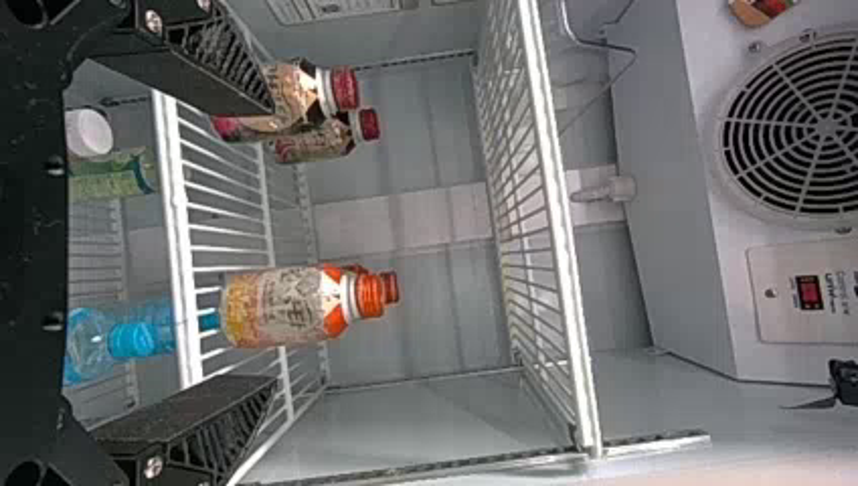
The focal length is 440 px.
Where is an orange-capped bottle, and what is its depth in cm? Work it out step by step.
Location: (290, 308)
Opposite edges: (220, 311), (384, 301)
Apparent size = sqrt((384 - 220)^2 + (311 - 301)^2) = 164 px
Real size ≈ 13.3 cm
Depth = focal length * real size / apparent size = 440 * 13.3 / 164 = 35.7 cm
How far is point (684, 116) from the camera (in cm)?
47.9
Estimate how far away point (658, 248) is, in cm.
56.9
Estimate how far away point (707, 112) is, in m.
0.46
